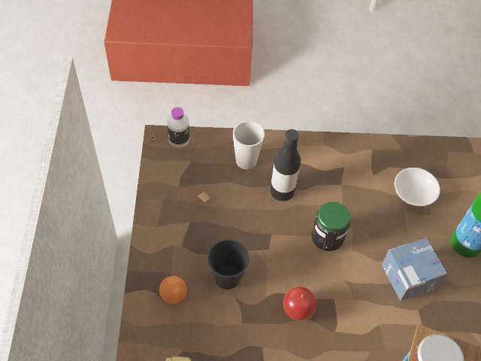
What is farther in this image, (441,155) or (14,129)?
(14,129)

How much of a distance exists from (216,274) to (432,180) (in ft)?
2.003

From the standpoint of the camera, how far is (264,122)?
2.611 m

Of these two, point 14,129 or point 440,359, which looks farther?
point 14,129

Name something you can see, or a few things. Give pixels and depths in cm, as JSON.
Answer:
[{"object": "bowl", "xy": [416, 186], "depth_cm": 165.9}, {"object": "box", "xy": [413, 268], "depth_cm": 145.4}]

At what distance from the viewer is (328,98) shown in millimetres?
2688

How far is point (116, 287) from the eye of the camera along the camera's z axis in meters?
2.208

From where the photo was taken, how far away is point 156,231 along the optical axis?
156.7 centimetres

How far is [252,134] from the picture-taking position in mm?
1643

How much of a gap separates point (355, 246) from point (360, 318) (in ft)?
0.586

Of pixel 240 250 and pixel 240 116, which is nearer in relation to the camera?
pixel 240 250

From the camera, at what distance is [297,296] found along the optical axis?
1420mm

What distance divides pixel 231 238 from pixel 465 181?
61.5cm

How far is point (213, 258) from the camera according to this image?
1.467 metres

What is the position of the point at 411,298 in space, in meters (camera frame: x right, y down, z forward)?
(0.385, 0.267, 1.498)

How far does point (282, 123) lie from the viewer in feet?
8.564

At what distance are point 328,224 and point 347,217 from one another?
0.047m

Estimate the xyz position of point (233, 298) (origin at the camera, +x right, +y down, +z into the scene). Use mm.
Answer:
(-16, 262, 1483)
